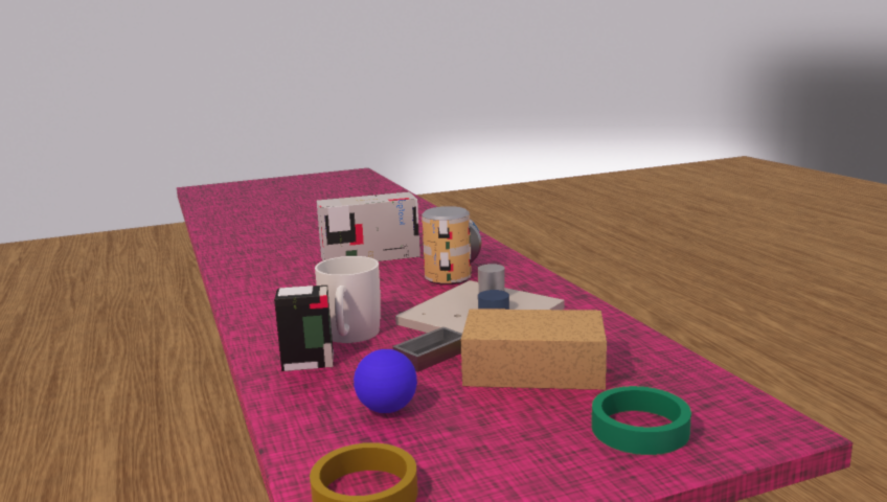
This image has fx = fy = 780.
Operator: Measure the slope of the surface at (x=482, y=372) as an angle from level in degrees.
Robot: about 90 degrees
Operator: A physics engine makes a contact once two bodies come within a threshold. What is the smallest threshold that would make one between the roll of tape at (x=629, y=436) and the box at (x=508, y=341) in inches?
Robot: about 1.6 in
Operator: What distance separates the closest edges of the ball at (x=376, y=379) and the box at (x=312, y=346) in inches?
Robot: about 3.9 in
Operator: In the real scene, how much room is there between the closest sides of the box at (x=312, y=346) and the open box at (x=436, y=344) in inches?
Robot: about 2.9 in
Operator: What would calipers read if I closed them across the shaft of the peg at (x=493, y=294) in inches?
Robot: about 1.7 in
